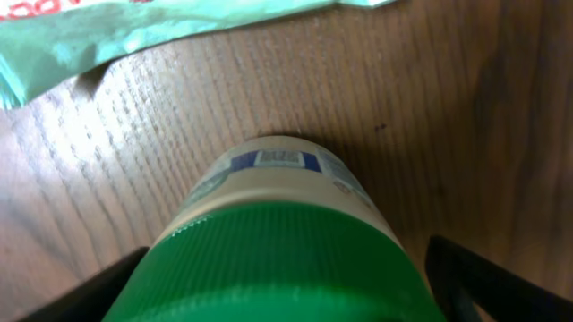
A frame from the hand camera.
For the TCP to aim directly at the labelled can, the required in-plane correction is 0.0 inches to the left and 1.3 inches up.
